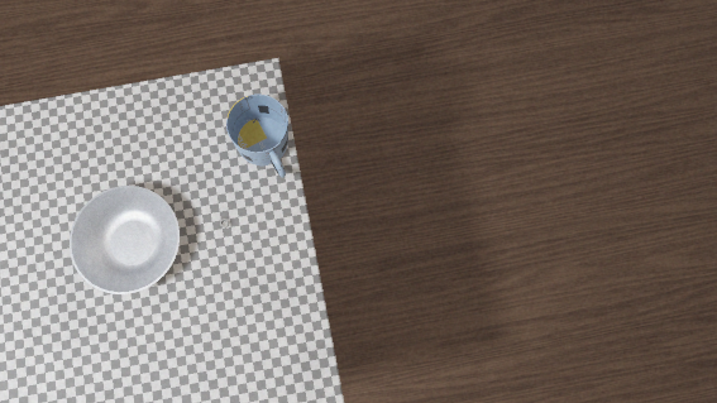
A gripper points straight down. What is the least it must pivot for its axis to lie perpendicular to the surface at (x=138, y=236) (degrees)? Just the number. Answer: 0
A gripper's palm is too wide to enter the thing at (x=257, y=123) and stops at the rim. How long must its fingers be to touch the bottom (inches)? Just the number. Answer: 2.8
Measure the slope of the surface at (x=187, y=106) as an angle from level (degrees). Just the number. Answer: 0
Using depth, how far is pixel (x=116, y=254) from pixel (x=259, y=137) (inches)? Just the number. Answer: 11.0
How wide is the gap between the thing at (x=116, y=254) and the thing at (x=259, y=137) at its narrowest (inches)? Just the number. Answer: 5.0
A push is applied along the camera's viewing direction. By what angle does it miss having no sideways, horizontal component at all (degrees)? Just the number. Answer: 15
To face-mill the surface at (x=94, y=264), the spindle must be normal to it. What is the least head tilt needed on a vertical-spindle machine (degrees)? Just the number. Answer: 46
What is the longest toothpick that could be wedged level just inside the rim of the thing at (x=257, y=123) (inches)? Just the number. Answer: 3.4
